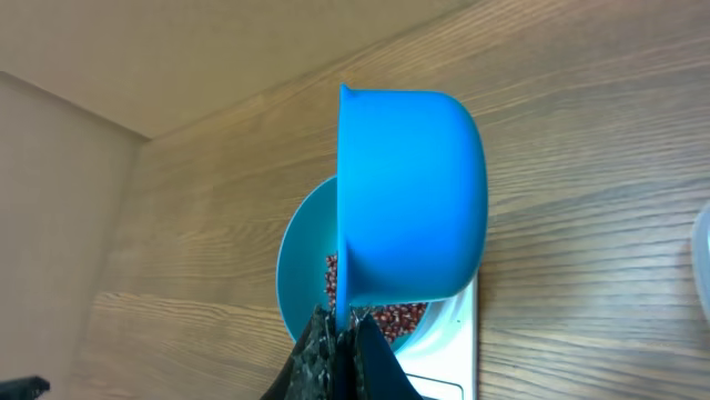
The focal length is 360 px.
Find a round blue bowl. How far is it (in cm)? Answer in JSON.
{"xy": [308, 243], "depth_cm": 36.8}
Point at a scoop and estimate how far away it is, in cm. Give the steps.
Location: (413, 187)
Edges: (337, 206), (487, 207)
Size in the image = √((487 - 337)² + (207 - 206)²) = 150 px
Actual size ≈ 4.7 cm
Distance from the camera = focal length × actual size / size in the image = 360 × 4.7 / 150 = 11.3 cm
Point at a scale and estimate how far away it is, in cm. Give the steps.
Location: (437, 356)
Edges: (409, 337), (476, 337)
Size in the image = 476 - 409 = 67 px
Actual size ≈ 5.6 cm
Distance from the camera = focal length × actual size / size in the image = 360 × 5.6 / 67 = 30.1 cm
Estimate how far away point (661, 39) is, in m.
0.306
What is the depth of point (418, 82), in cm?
44.9
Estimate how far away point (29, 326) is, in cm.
73.6
